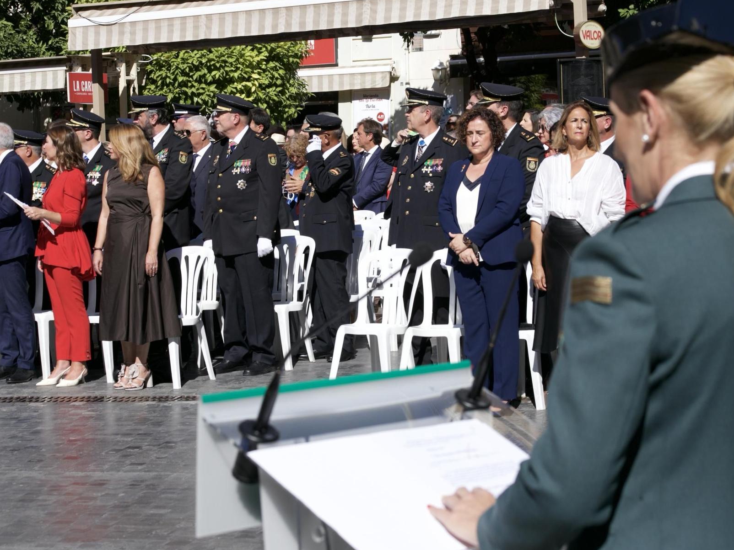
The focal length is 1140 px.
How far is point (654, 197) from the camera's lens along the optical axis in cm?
180

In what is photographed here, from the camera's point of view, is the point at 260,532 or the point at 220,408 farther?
the point at 260,532

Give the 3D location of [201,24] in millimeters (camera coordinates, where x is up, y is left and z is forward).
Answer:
(2758, 1828, 12633)

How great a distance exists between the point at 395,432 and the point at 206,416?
13.6 inches

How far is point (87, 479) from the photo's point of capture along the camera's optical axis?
6.47 metres

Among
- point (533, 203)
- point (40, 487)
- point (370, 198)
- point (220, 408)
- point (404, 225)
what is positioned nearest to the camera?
point (220, 408)

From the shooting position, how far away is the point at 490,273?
783cm

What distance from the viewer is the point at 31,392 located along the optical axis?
951 cm

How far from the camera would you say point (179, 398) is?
8.98 metres

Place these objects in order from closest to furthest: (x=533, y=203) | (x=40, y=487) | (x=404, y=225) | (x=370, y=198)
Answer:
(x=40, y=487) → (x=533, y=203) → (x=404, y=225) → (x=370, y=198)

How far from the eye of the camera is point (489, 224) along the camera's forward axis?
25.3 feet

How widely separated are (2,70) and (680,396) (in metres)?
23.4

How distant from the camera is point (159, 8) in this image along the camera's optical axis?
1303cm

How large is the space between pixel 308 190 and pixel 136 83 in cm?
1428

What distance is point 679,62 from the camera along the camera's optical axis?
1.71m

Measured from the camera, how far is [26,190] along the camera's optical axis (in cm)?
1012

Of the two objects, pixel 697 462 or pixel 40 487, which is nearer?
pixel 697 462

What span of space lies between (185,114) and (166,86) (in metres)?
12.5

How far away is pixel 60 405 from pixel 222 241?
197 cm

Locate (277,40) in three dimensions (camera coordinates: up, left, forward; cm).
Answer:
(266, 102, 1302)

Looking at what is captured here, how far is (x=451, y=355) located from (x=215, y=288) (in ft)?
9.13

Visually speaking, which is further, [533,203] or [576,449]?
[533,203]

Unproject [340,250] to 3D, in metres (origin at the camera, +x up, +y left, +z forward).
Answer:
(0.22, 0.24, 10.43)
